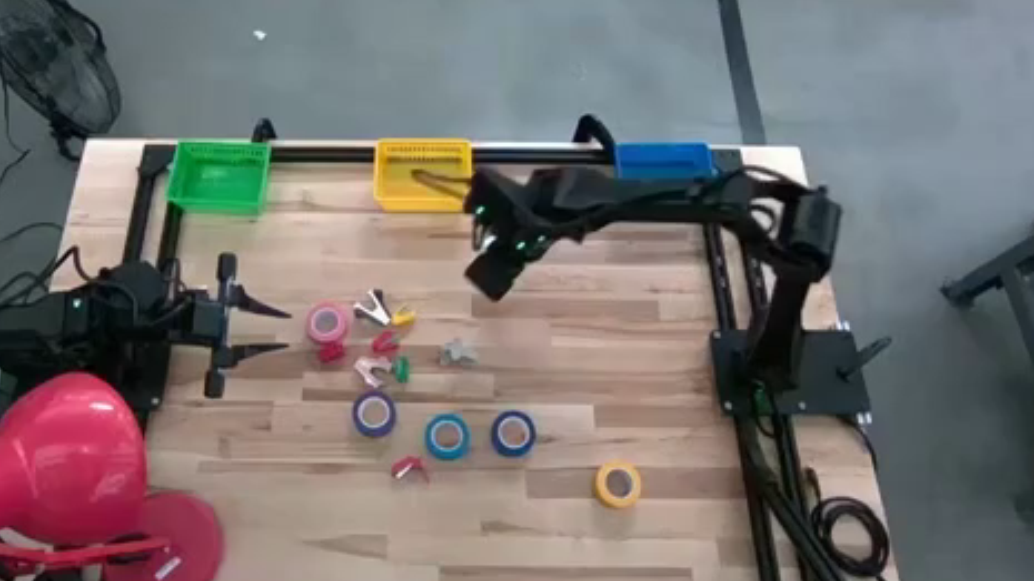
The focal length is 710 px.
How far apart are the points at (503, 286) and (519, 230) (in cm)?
8.4
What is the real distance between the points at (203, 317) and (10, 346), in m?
0.273
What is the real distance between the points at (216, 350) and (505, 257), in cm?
39.7
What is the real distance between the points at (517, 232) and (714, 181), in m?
0.274
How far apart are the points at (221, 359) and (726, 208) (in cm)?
60.5
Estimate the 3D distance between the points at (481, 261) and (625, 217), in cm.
22.9
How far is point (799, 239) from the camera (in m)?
0.697
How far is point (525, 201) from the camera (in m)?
0.850
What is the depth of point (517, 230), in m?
0.925
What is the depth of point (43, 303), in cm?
84.4
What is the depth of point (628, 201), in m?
0.762
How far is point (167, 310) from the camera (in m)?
0.869
